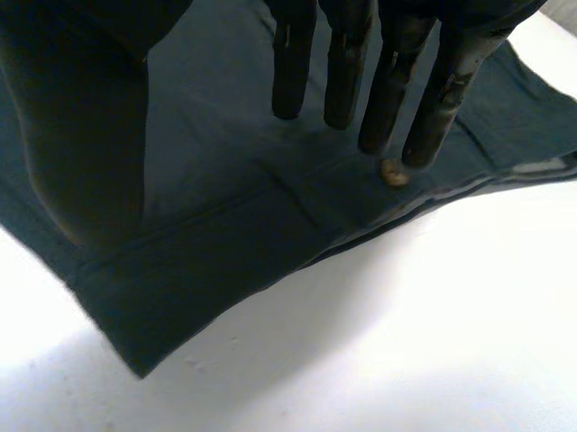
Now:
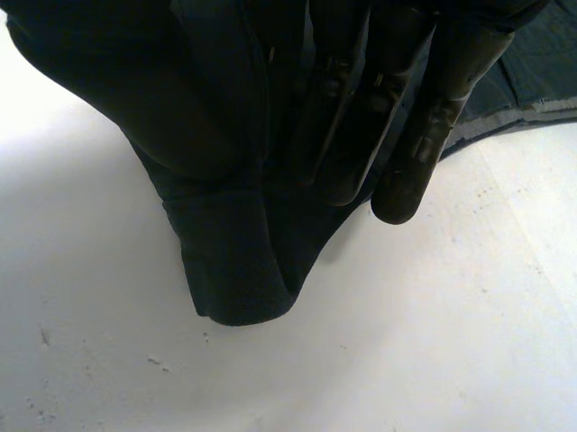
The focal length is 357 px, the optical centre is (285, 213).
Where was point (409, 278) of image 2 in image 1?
[405, 290]
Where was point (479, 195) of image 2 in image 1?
[461, 218]
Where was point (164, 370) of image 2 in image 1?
[194, 372]
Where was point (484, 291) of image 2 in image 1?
[482, 298]
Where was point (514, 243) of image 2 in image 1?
[505, 255]
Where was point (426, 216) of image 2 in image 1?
[412, 237]
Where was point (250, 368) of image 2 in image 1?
[267, 369]
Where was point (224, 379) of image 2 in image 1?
[246, 379]
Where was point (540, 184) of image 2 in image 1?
[521, 203]
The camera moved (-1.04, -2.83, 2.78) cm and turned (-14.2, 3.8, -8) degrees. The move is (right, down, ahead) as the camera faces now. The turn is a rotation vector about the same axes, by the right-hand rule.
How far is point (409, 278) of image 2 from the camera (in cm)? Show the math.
In image 1: (405, 290)
Lens distortion: small
With the camera's turn undone = (405, 290) rotated by (14.2, -3.8, 8) degrees = (371, 214)
Shift in y = 214 − 278 = -64 px
Pixels from centre = 214 − 213 = 1 px
Depth = (focal length × move down − pixels from centre × move ahead) ÷ shift = (357 × (-2.83) − 1 × 2.78) ÷ (-64) = (-1010.31 − 2.78) ÷ (-64) = -1013.09 ÷ (-64) = 15.8 cm
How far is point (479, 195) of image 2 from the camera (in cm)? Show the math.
In image 1: (461, 218)
Lens distortion: small
With the camera's turn undone = (461, 218) rotated by (14.2, -3.8, 8) degrees = (439, 152)
Shift in y = 152 − 195 = -43 px
Pixels from centre = 152 − 213 = -61 px
Depth = (focal length × move down − pixels from centre × move ahead) ÷ shift = (357 × (-2.83) − (-61) × 2.78) ÷ (-43) = (-1010.31 − (-169.58)) ÷ (-43) = -840.73 ÷ (-43) = 19.6 cm
